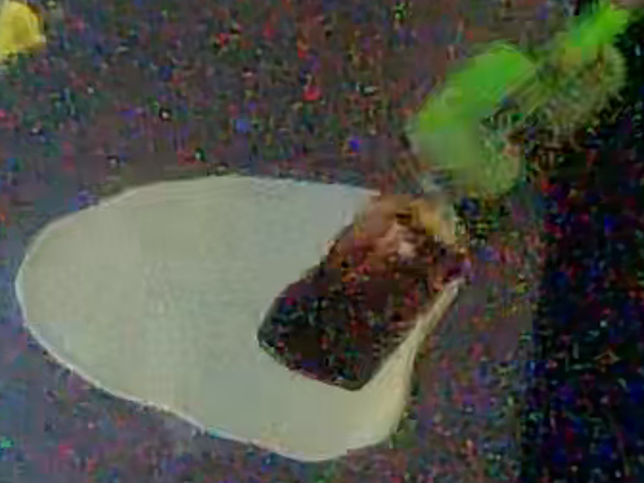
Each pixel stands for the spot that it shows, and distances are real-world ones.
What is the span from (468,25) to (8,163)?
206 mm

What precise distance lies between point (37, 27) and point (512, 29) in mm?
212

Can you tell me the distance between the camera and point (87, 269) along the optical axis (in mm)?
457

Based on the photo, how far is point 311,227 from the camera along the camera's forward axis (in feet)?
1.546

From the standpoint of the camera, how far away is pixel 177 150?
18.94 inches

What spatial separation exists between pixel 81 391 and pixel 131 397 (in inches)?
0.80

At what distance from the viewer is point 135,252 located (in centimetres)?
46.3

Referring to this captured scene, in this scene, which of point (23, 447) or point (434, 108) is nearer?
point (23, 447)

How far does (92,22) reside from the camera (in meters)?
0.500

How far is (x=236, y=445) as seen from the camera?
1.417 ft

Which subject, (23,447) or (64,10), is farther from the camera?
(64,10)

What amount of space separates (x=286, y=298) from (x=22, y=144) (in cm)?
13.6

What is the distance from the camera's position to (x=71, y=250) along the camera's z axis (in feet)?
1.505

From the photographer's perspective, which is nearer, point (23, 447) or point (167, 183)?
point (23, 447)

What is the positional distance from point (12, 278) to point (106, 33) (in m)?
0.125

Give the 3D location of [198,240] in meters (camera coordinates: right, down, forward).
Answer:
(-0.054, 0.000, 0.467)

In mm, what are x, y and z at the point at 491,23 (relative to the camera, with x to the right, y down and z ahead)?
(70, -89, 460)

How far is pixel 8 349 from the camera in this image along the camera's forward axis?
1.431 feet

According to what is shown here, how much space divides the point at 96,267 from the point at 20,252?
3.3cm

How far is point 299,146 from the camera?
480 mm

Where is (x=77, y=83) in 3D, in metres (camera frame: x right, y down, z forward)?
(-0.111, -0.071, 0.490)
